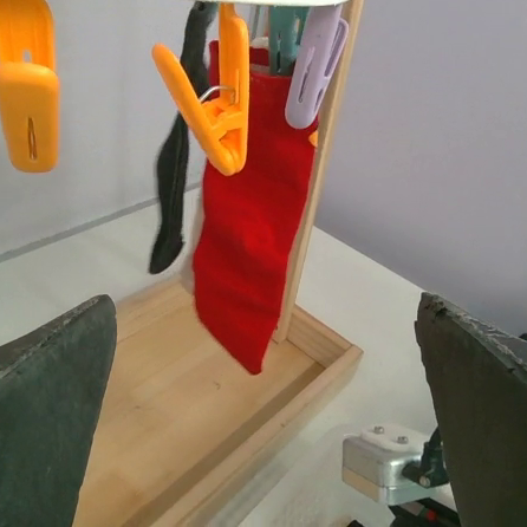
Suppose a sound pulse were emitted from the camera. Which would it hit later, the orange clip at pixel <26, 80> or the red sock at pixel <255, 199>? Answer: the red sock
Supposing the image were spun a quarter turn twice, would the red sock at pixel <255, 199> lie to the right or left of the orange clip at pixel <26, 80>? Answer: left
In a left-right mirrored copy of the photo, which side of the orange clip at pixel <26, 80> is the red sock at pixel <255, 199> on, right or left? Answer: left
